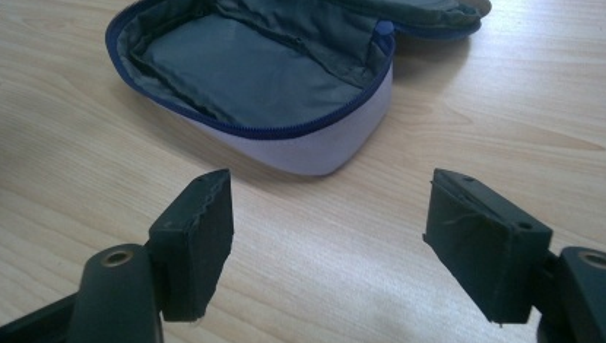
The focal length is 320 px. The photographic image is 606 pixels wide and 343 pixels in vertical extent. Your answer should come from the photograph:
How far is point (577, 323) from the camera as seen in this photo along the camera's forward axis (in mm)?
54

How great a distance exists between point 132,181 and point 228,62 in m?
0.119

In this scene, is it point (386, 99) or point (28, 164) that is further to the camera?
point (28, 164)

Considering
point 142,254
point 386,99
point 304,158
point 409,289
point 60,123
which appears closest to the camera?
point 142,254

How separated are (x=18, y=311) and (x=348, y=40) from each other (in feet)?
0.854

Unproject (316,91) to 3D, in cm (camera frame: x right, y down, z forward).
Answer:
(0.9, -5.7, 22.5)

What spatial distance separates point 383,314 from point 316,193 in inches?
2.93

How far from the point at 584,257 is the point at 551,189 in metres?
0.136

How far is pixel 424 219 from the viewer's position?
0.173 metres

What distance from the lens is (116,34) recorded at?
24.1 cm

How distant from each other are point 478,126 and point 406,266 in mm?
106

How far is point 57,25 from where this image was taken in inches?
13.36

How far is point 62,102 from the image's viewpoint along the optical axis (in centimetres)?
26.6

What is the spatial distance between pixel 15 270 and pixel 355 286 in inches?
7.78

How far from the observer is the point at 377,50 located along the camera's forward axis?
0.695ft

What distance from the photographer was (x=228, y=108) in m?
0.221

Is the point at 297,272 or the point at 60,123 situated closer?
the point at 297,272

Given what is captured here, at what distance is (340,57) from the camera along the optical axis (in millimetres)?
237

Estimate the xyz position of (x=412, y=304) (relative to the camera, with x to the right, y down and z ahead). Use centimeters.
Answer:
(5.2, 6.4, 15.1)

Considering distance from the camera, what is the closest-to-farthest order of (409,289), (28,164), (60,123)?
(409,289), (28,164), (60,123)

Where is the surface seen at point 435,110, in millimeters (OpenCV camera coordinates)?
(90, -41, 213)

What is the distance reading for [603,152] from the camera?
182mm

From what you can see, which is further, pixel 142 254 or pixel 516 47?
pixel 516 47
